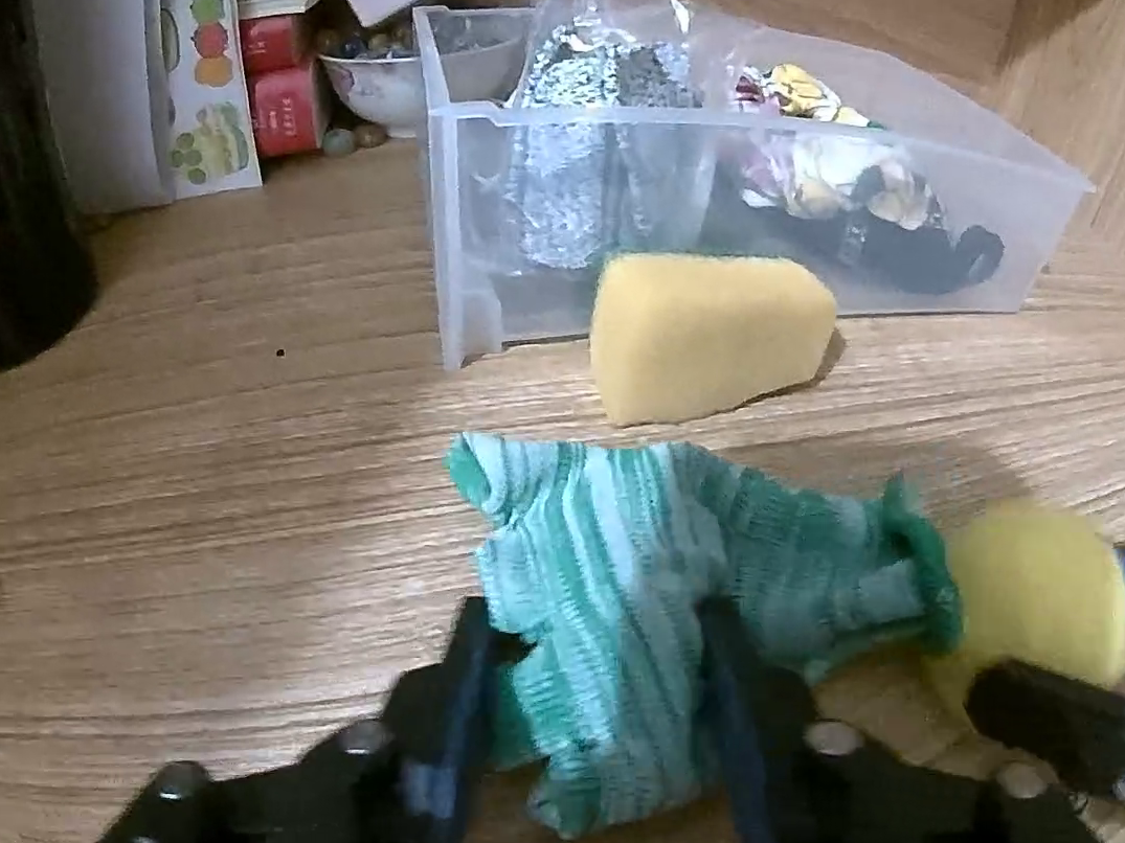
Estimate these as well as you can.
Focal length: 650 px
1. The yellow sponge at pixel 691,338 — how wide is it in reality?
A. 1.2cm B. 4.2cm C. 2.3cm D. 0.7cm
B
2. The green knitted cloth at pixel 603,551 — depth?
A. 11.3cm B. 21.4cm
A
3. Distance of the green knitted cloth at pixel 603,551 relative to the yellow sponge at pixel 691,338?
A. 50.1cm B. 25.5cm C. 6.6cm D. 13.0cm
C
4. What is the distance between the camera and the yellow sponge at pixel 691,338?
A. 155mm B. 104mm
A
